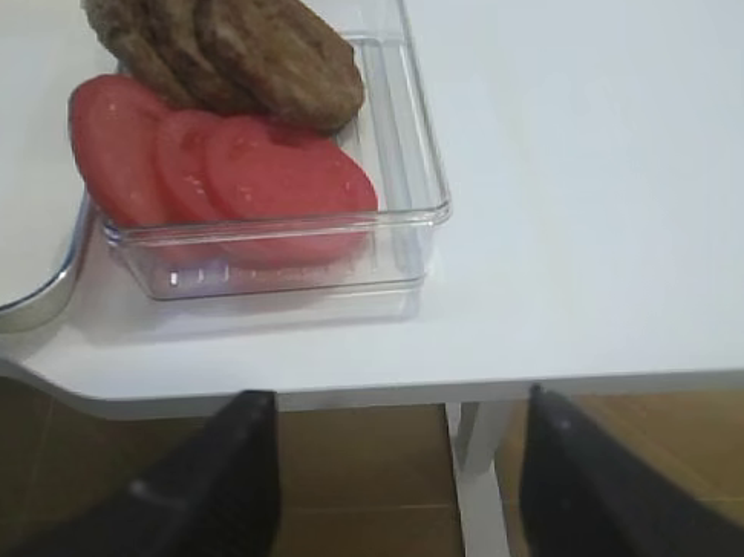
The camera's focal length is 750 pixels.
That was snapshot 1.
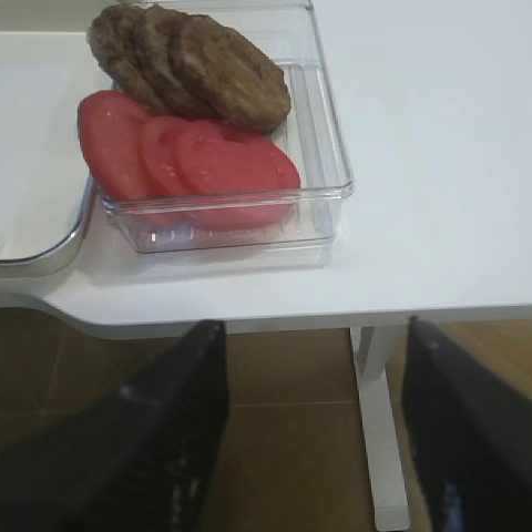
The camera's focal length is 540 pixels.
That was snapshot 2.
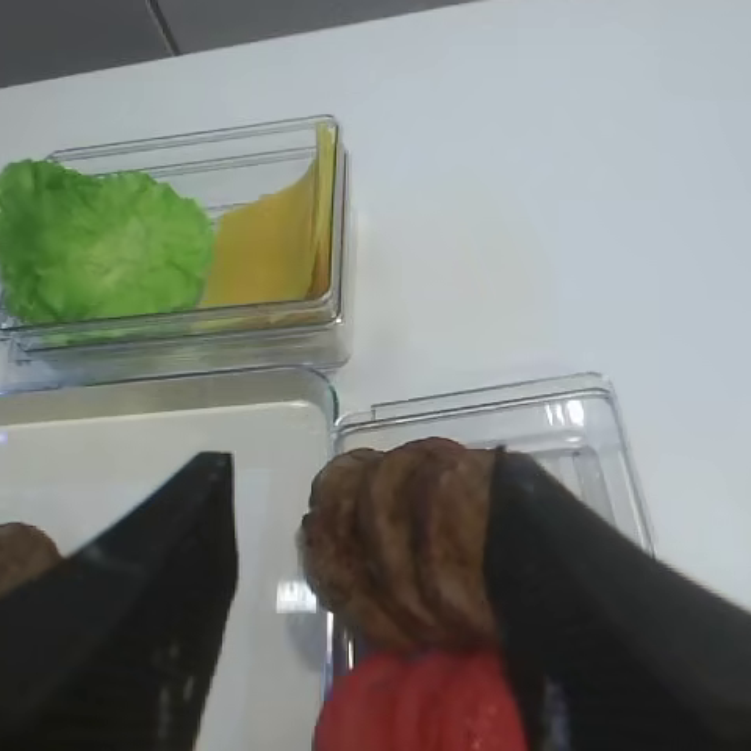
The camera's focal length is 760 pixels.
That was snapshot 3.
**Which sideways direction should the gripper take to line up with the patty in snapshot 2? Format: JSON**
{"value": "left"}

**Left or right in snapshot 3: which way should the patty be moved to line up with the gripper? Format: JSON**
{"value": "right"}

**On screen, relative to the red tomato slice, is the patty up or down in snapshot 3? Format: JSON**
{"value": "up"}

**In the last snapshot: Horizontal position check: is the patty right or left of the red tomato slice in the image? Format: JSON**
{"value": "left"}

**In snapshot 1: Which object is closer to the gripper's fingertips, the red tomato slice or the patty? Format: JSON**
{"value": "red tomato slice"}

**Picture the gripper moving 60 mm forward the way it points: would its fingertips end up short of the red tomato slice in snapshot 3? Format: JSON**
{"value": true}

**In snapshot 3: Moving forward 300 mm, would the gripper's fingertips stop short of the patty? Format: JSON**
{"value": false}

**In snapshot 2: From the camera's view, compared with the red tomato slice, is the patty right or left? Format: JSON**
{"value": "right"}

